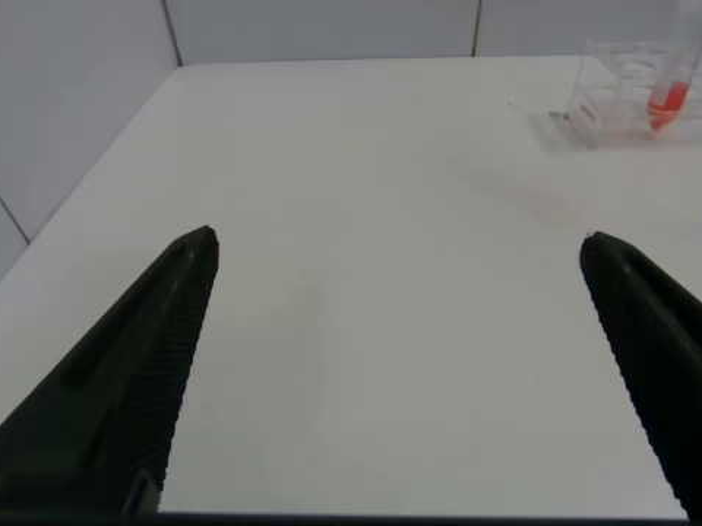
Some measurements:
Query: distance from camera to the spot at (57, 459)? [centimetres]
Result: 6.2 centimetres
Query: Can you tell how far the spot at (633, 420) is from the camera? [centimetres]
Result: 24.7 centimetres
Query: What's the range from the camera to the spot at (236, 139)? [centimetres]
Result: 47.5 centimetres
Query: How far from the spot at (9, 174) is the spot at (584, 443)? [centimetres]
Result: 42.0 centimetres
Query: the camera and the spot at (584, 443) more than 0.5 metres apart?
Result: nope
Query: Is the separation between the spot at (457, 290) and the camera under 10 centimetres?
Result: nope
